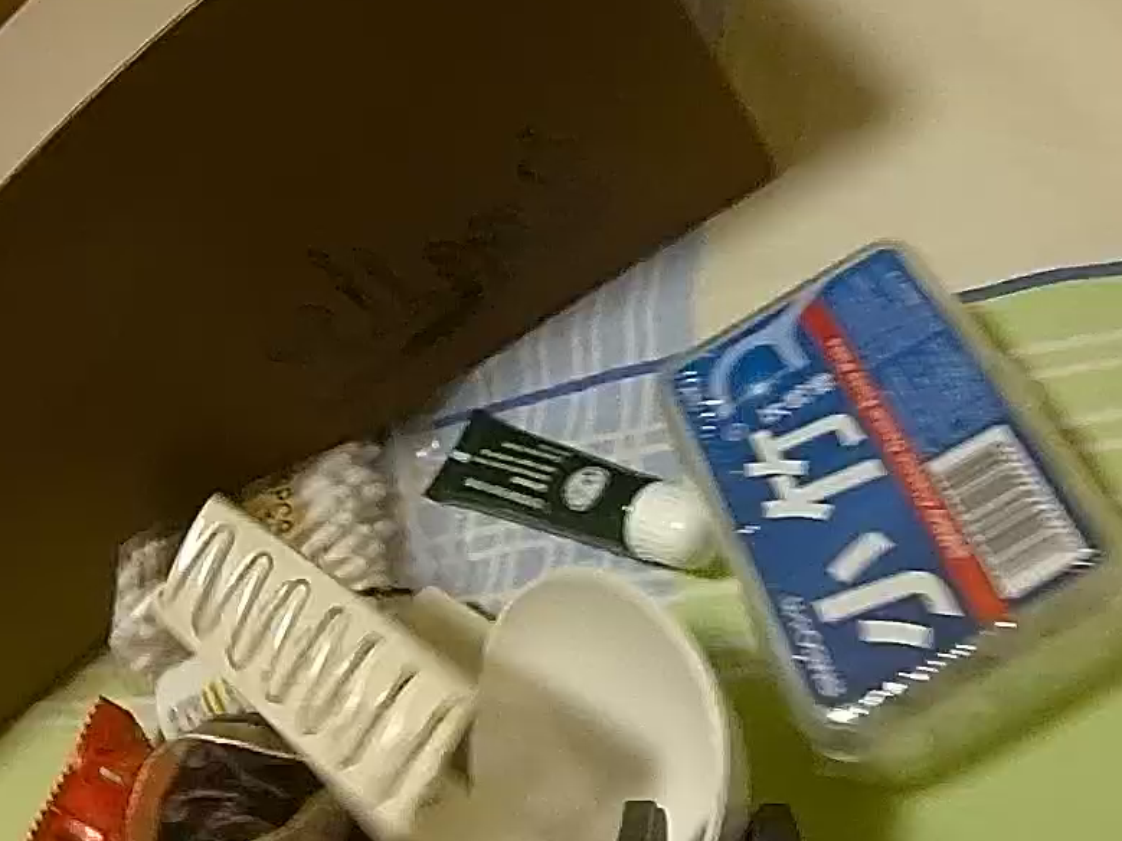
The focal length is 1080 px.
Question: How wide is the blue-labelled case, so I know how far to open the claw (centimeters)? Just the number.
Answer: 5.6

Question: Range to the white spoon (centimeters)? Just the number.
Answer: 14.5

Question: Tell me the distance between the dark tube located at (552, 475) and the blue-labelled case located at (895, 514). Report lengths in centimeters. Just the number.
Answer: 8.5

